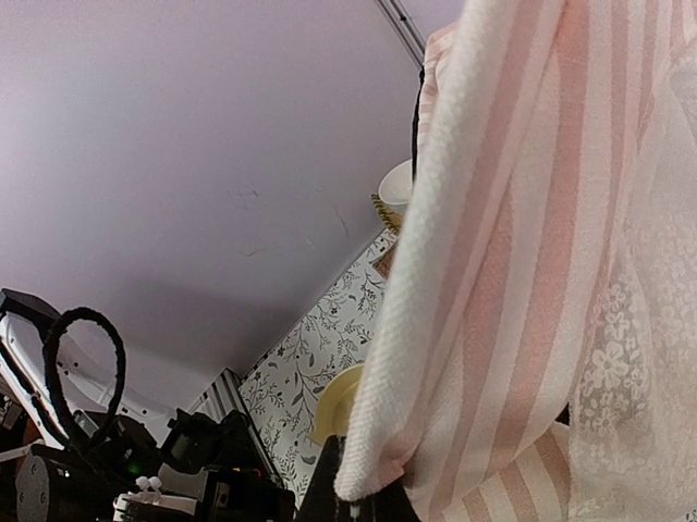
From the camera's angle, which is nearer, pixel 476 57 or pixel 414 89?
pixel 476 57

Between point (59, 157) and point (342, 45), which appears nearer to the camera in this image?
point (59, 157)

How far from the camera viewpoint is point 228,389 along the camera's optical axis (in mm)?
656

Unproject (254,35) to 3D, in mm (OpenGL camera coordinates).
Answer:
(-159, 371, -525)

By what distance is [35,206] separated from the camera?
43.6 cm

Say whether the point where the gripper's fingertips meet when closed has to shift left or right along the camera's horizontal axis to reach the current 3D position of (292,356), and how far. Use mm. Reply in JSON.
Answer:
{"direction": "left", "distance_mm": 100}

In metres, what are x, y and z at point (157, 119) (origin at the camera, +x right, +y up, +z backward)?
(-0.301, 0.219, -0.499)

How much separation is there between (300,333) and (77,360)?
1.227 feet

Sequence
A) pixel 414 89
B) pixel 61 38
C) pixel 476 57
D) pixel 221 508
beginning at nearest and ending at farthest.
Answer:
pixel 476 57 < pixel 221 508 < pixel 61 38 < pixel 414 89

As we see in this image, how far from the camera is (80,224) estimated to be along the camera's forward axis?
1.595 ft

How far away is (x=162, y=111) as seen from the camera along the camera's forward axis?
499 mm

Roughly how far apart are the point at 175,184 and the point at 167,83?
0.543 ft

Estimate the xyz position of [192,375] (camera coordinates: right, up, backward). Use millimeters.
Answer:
(-314, -232, -669)

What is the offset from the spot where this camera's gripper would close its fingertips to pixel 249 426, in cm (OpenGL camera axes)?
(-16.7, -22.5, -46.3)

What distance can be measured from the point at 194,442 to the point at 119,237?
34.2 cm

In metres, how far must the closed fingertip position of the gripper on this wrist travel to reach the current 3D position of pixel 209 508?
0.143

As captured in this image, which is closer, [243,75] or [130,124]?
[130,124]

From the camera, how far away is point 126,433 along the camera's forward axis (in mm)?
236

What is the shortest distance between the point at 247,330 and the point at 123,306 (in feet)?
0.803

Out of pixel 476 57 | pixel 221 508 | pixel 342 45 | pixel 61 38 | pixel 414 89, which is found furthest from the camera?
pixel 414 89

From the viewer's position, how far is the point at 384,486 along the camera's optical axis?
66mm

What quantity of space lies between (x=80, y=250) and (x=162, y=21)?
0.391m

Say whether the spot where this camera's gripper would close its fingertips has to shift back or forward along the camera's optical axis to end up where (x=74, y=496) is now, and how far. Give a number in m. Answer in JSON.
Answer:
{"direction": "forward", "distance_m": 0.046}

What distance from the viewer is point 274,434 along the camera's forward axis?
20.48 inches

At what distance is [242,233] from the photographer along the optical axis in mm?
635

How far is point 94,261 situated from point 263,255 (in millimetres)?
306

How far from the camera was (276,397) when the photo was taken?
56.9 centimetres
